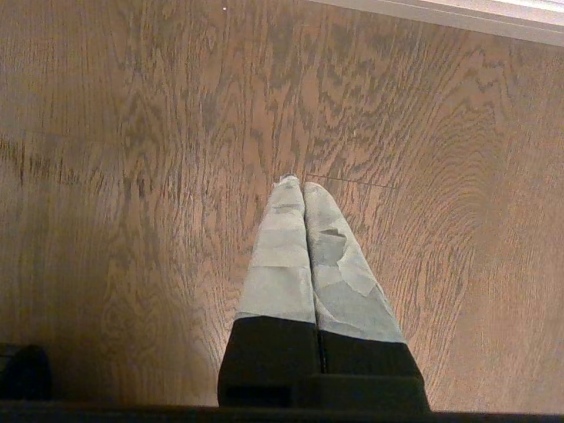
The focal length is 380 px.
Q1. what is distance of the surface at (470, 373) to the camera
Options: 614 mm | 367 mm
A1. 614 mm

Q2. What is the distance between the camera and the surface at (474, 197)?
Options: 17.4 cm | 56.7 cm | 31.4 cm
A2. 56.7 cm

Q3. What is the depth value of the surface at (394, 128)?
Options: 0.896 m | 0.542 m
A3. 0.542 m

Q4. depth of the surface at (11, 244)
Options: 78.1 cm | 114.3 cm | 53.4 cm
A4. 53.4 cm

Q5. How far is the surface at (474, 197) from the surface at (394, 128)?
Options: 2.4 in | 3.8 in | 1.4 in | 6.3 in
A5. 6.3 in

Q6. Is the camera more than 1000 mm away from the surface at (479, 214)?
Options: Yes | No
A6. No

